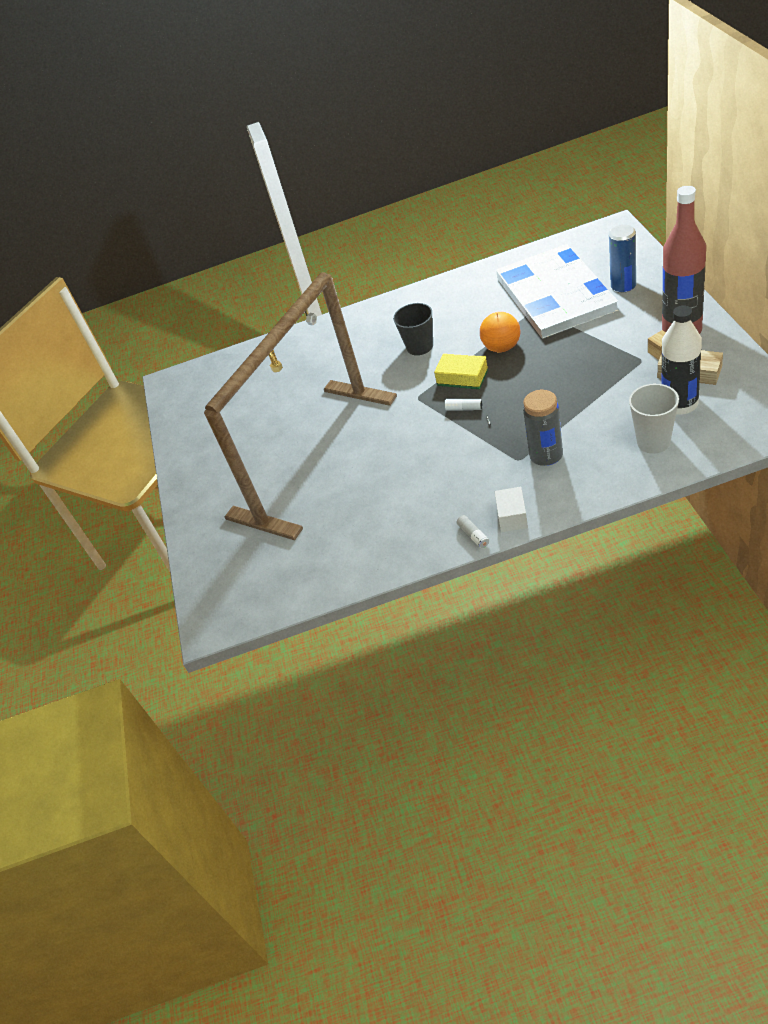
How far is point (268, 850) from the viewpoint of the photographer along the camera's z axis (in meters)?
2.27

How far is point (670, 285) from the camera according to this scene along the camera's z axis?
173.4cm

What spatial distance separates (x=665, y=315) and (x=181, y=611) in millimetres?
1069

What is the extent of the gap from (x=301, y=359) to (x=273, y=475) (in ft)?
1.15

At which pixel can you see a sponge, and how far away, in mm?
[461,371], 1833 mm

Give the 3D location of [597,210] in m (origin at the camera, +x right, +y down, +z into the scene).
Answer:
(0.875, -1.236, 3.810)

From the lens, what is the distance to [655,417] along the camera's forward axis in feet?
5.11

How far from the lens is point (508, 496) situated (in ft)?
5.20

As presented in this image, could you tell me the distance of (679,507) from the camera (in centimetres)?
270.6

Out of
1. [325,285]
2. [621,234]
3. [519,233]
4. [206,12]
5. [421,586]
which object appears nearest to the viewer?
[421,586]

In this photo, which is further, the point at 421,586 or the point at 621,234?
the point at 621,234

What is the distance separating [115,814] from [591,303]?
132.8cm

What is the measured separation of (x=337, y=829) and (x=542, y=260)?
1425 millimetres

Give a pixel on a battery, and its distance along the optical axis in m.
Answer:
[472, 531], 1.577 m

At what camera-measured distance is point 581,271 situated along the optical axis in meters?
1.99

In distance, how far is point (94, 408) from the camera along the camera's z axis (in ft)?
9.34

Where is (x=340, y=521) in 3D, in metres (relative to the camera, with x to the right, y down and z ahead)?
(-0.079, 0.017, 1.685)

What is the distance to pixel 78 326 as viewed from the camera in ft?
8.94

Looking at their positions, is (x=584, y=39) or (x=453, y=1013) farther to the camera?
(x=584, y=39)
